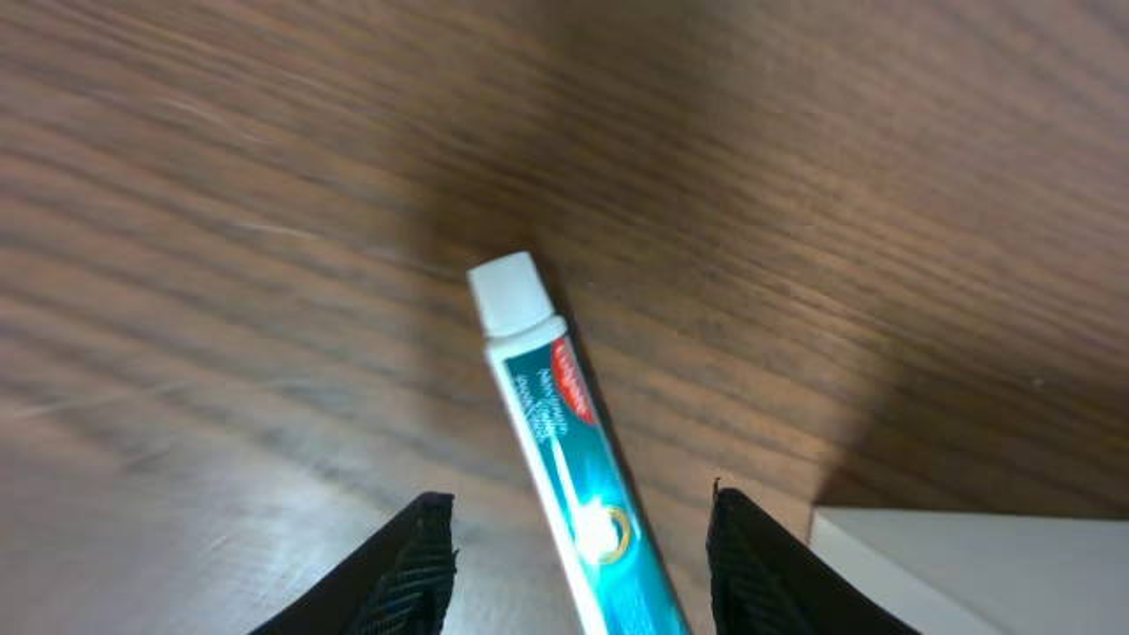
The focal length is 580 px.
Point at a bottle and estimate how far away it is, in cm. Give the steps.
Location: (605, 545)
Edge pixels: (530, 468), (608, 439)
Apparent span = sqrt((608 - 530)^2 + (468 - 439)^2) = 83 px
Actual span: about 2.1 cm
Distance from the camera = focal length * actual span / apparent span = 580 * 2.1 / 83 = 14.7 cm
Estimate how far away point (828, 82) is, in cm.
17.6
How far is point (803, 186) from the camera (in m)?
0.18
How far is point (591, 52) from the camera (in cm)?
16.1
